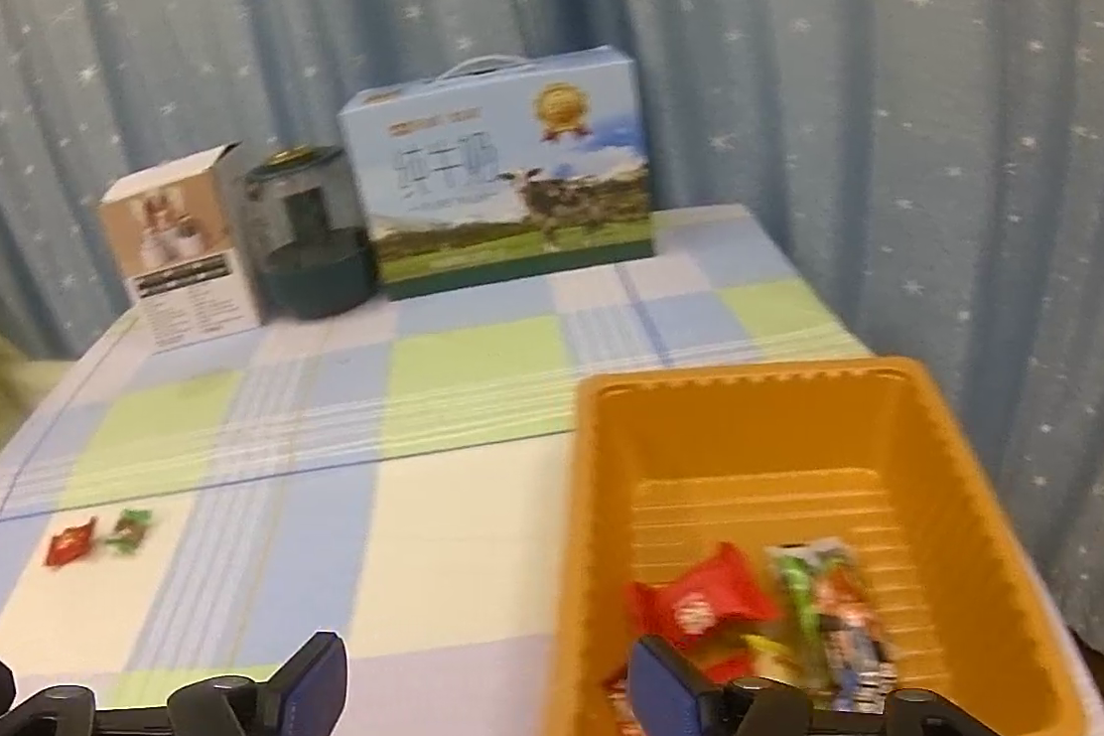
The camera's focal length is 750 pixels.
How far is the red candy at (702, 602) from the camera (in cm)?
37.2
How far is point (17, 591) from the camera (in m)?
0.496
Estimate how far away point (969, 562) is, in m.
0.308
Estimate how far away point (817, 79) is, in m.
0.716
